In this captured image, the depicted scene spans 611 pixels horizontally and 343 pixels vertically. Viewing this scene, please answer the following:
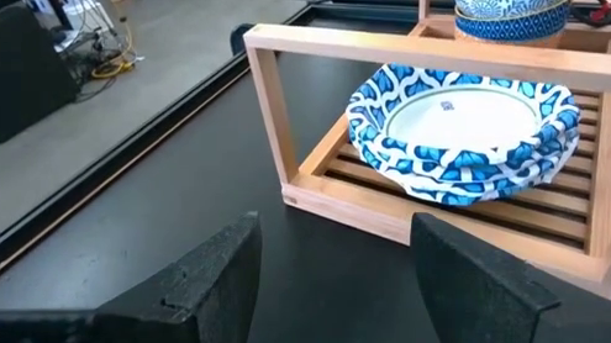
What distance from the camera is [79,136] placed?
2.160 m

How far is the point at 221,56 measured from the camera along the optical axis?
2.661m

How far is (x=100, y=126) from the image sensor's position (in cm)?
220.5

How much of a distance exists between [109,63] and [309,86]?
2.805 m

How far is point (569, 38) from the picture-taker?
1.649 feet

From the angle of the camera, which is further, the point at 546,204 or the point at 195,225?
the point at 195,225

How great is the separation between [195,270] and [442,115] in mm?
364

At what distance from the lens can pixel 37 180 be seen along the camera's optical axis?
75.18 inches

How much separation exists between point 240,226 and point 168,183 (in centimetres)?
35.8

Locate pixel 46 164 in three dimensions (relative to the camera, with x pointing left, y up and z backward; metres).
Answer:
(1.316, 0.035, -1.998)

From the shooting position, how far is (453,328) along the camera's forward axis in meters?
0.083

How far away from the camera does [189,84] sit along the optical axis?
2416 mm

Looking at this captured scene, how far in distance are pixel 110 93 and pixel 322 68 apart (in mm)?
2330

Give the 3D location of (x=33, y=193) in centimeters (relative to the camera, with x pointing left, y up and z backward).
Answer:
(126.6, -10.1, -183.6)

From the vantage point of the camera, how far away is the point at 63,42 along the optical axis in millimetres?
2862

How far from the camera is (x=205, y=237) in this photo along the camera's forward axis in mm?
362

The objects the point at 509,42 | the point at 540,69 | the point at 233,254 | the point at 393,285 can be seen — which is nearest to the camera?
the point at 233,254

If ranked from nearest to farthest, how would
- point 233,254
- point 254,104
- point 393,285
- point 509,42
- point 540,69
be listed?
point 233,254 → point 540,69 → point 393,285 → point 509,42 → point 254,104

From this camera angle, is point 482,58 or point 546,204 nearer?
point 482,58

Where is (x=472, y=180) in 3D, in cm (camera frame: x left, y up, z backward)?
(-11.9, -0.6, -28.5)

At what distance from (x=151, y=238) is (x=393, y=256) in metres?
0.219

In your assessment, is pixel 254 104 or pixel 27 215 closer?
pixel 27 215

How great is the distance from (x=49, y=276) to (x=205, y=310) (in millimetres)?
369
